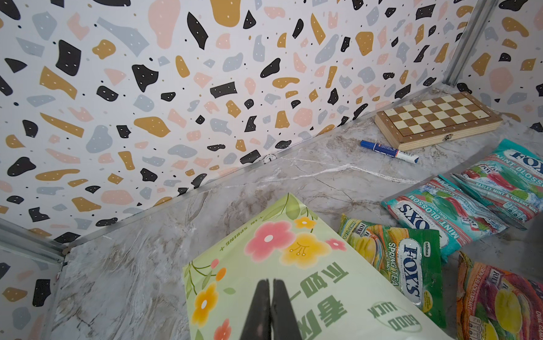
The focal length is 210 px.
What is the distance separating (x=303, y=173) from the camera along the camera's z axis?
0.515 metres

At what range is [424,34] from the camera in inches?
20.71

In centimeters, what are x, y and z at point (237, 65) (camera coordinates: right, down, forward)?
(-6.6, -19.2, 41.3)

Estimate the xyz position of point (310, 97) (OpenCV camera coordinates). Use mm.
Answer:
(100, -172, 525)

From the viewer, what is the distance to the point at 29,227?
45.9cm

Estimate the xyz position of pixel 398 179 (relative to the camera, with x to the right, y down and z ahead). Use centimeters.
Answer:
(28.6, 2.0, 46.0)

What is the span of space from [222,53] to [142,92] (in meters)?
0.159

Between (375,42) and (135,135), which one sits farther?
(375,42)

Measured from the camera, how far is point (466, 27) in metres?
0.557

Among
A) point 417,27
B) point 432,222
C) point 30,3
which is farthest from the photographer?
point 417,27

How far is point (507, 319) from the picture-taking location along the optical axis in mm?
267

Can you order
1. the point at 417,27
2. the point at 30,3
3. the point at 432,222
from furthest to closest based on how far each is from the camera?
the point at 417,27
the point at 432,222
the point at 30,3

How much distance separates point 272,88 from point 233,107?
0.098 m

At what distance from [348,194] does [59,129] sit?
0.560m

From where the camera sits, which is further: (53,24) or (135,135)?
(135,135)

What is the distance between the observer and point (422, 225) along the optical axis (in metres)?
0.364

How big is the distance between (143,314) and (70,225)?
0.965 feet

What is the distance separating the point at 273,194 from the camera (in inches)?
19.43

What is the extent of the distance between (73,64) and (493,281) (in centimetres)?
69.6

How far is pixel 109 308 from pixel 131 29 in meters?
0.469

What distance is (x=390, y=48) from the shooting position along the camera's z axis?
517mm

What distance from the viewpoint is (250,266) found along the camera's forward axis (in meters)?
0.206

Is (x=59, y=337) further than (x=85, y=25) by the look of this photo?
Yes
